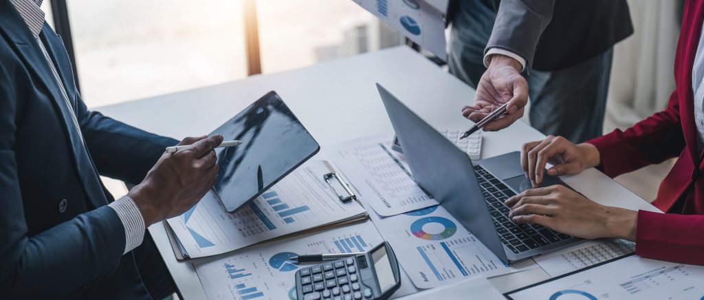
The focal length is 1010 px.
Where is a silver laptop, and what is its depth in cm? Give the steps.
Location: (472, 186)
Edge pixels: (377, 86), (550, 250)
Size in pixels = √((550 − 377)² + (250 − 86)²) = 238 px
True size ≈ 34.4 cm
Depth = focal length × true size / size in pixels = 1010 × 34.4 / 238 = 146.0 cm
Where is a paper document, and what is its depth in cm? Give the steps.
Location: (264, 214)
Edge pixels: (177, 237), (355, 201)
Size in pixels = √((355 − 177)² + (237 − 201)²) = 182 px
True size ≈ 27.4 cm
Depth = focal length × true size / size in pixels = 1010 × 27.4 / 182 = 152.1 cm
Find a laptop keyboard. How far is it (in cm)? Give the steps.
Location: (507, 226)
Edge pixels: (474, 166), (539, 246)
Size in pixels = √((539 − 474)² + (246 − 166)²) = 103 px
True size ≈ 14.9 cm
Depth = focal length × true size / size in pixels = 1010 × 14.9 / 103 = 146.1 cm
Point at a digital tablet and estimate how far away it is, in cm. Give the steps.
Location: (260, 151)
Edge pixels: (223, 203), (290, 110)
Size in pixels = √((290 − 223)² + (203 − 110)²) = 115 px
True size ≈ 17.2 cm
Depth = focal length × true size / size in pixels = 1010 × 17.2 / 115 = 151.1 cm
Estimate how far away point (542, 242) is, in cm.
143.3
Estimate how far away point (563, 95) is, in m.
2.069
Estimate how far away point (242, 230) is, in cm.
148.8
